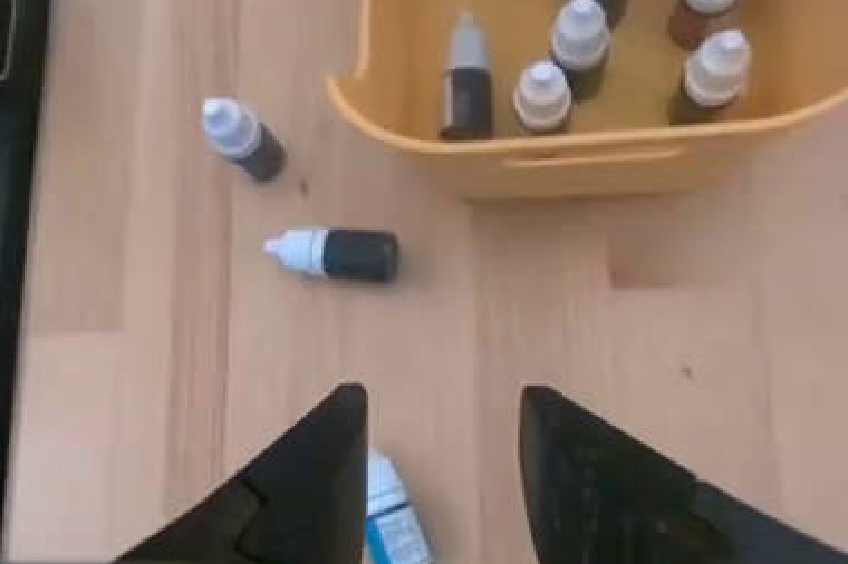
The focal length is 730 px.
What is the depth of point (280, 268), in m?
0.279
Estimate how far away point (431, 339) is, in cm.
26.1
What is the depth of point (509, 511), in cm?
24.4
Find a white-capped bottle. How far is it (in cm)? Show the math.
Position in the image: (719, 65)
Edge pixels: (686, 69), (742, 90)
Size in pixels = sqrt((742 - 686)^2 + (90 - 69)^2) = 60 px
True size: about 1.8 cm
Depth = focal length * true size / size in pixels = 730 * 1.8 / 60 = 21.9 cm
